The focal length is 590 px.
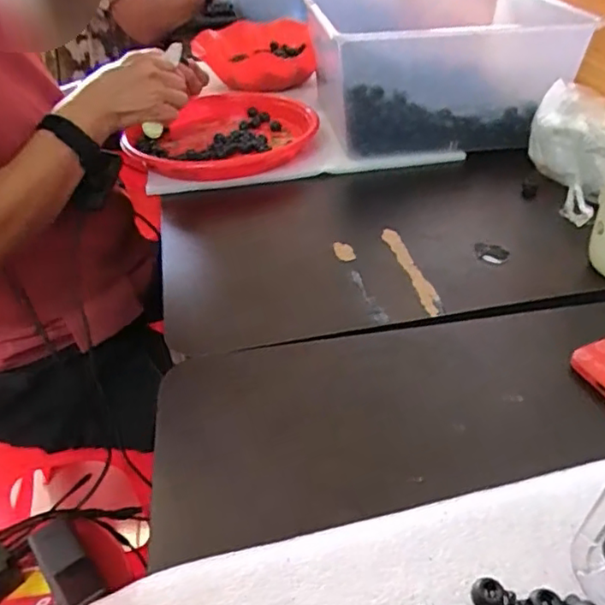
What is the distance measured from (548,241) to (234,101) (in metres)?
0.48

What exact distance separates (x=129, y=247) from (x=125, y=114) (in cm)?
18.1

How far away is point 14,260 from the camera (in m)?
0.63

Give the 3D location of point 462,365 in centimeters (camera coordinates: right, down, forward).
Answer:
(11.4, 4.5, 42.2)

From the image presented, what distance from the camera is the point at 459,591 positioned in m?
0.29

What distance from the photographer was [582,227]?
0.54 m

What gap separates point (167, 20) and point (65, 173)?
774 millimetres

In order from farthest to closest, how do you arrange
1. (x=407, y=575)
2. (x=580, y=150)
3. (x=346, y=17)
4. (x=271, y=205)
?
(x=346, y=17) > (x=271, y=205) > (x=580, y=150) > (x=407, y=575)

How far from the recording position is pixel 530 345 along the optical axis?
440mm

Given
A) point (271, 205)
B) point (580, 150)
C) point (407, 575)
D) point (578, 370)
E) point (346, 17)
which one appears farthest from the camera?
point (346, 17)

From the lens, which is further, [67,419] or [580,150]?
[67,419]

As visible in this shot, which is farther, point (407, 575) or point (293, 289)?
point (293, 289)

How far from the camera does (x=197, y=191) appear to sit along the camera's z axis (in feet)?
2.19

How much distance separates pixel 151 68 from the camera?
62.1 centimetres

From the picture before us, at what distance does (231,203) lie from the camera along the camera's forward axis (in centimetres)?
66.9

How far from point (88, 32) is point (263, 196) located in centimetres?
79.3

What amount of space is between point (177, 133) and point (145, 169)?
130 millimetres

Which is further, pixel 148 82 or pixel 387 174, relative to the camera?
pixel 387 174

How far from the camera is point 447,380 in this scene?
40.8 centimetres

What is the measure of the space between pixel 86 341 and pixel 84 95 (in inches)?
11.02

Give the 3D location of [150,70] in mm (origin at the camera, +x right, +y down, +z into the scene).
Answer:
(-160, -244, 618)

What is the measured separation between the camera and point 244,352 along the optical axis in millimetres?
452

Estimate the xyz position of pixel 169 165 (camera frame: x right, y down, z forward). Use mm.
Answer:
(-144, -149, 640)
